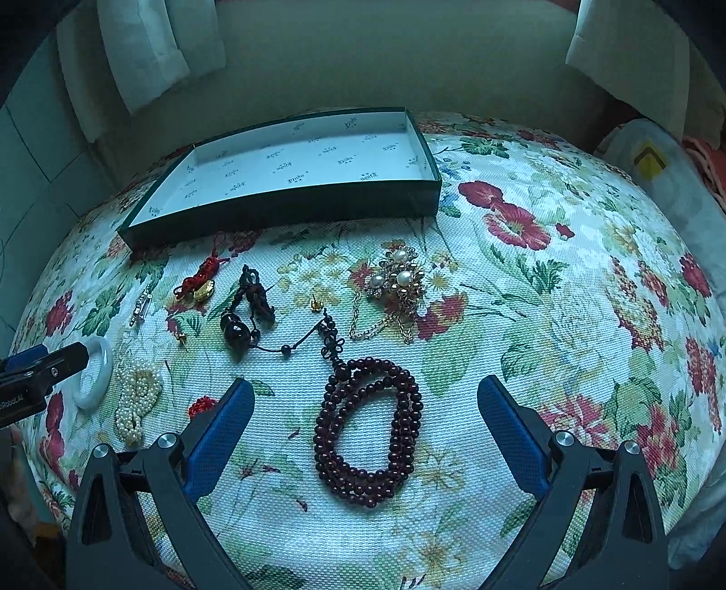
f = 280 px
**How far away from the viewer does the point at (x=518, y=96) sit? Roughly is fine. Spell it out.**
forty-three centimetres

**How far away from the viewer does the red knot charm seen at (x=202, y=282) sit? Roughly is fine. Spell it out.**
nineteen centimetres

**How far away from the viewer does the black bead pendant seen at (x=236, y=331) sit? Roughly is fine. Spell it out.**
fifteen centimetres

